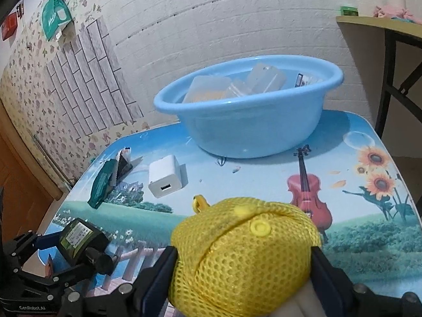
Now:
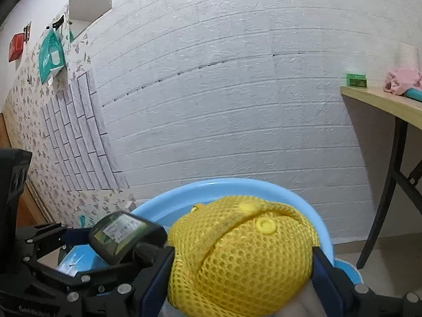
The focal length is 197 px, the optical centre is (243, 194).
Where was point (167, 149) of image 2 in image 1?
[182, 72]
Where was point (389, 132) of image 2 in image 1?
[381, 57]
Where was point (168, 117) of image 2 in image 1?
[183, 44]
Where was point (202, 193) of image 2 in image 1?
[235, 67]
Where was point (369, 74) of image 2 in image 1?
[360, 8]
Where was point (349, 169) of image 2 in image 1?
[348, 86]
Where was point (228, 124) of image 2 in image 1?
[239, 45]
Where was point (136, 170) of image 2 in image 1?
[151, 97]
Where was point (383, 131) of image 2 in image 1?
[375, 55]
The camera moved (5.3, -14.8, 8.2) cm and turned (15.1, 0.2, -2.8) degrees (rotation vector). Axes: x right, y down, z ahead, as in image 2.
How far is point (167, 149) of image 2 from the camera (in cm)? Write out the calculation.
Same point in image 1: (182, 72)
Lens distortion: too large to triangulate
Depth by eye ~ 68.2 cm
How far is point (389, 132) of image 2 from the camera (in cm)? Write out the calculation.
Same point in image 1: (381, 57)
Lens distortion: too large to triangulate
Depth by eye ~ 51.6 cm
